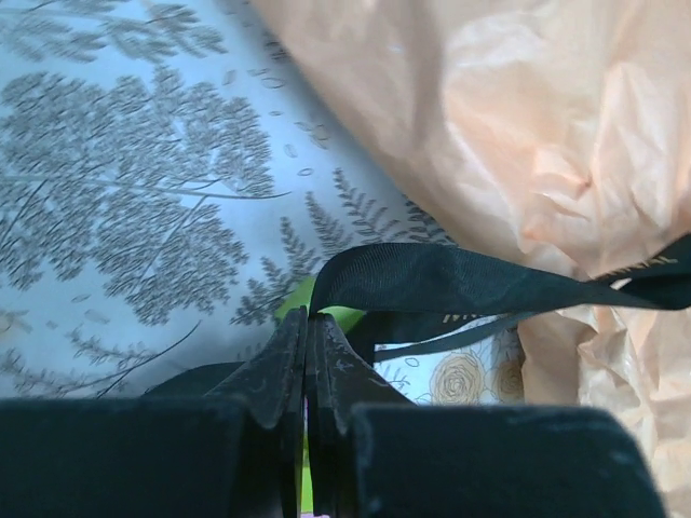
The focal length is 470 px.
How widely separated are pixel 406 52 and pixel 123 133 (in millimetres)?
116

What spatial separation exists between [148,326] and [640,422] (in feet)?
0.791

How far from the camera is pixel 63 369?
175mm

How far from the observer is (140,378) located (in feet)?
0.617

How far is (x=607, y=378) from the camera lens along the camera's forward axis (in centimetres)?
23.5

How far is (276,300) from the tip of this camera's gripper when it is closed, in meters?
0.071

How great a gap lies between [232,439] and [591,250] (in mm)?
242

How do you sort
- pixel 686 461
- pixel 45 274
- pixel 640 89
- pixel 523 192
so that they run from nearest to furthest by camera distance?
1. pixel 45 274
2. pixel 523 192
3. pixel 640 89
4. pixel 686 461

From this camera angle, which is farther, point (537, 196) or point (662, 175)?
point (662, 175)

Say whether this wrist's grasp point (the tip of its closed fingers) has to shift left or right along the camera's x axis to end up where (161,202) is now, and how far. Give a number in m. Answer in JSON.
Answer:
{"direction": "left", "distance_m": 0.067}

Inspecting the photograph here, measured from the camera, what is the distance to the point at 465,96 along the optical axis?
0.175m

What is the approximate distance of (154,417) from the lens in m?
0.032

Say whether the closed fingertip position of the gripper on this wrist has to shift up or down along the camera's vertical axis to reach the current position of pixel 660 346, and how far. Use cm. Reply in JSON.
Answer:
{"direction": "down", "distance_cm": 3.0}

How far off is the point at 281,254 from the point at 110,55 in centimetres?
10.8

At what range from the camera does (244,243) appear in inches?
8.20

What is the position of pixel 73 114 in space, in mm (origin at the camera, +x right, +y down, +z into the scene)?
(-107, -57, 175)

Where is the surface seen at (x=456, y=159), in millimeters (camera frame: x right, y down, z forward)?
(43, -39, 183)

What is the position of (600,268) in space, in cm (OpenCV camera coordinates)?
(12.9, 0.5, 24.2)

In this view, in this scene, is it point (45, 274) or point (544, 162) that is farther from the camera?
point (544, 162)

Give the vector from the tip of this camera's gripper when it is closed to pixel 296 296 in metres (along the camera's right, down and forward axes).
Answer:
(-0.013, -0.003, 0.068)

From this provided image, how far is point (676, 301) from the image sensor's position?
0.226 metres

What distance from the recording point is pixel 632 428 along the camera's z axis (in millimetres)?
237

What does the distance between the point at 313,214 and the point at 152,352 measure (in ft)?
0.314

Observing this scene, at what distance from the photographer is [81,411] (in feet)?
0.105

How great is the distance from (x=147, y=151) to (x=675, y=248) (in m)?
0.257

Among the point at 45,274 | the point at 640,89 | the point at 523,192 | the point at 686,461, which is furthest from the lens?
the point at 686,461
